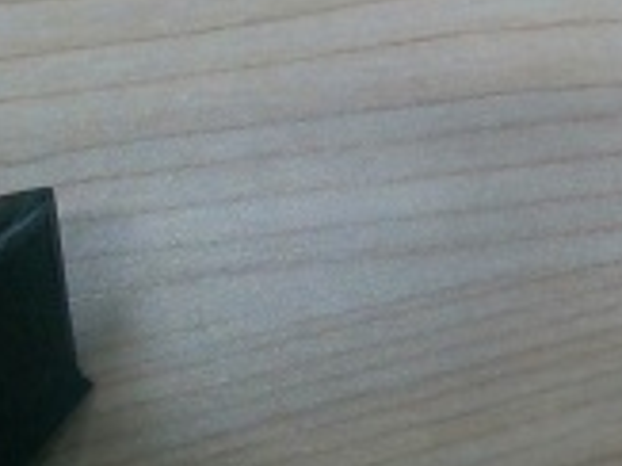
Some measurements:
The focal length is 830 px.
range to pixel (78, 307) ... 10.6 cm
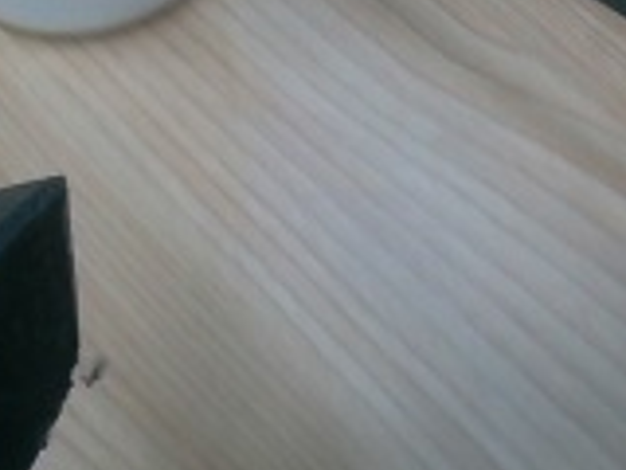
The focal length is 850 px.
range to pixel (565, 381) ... 14.4 cm
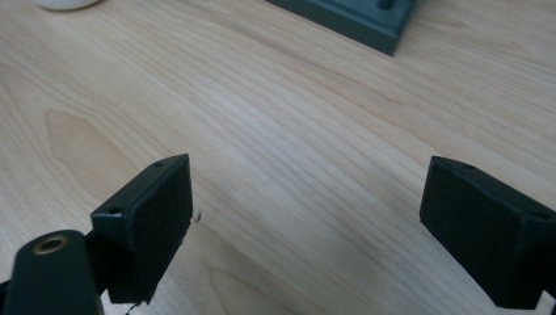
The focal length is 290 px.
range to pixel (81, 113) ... 15.5 cm
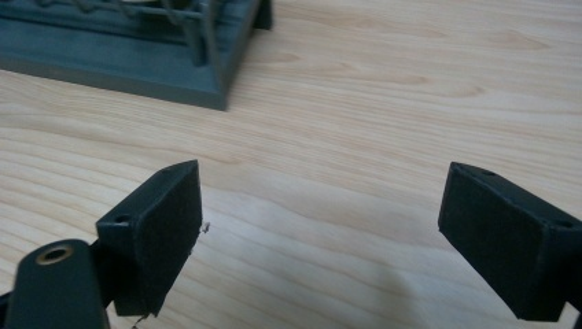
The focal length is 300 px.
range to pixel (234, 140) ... 15.9 cm
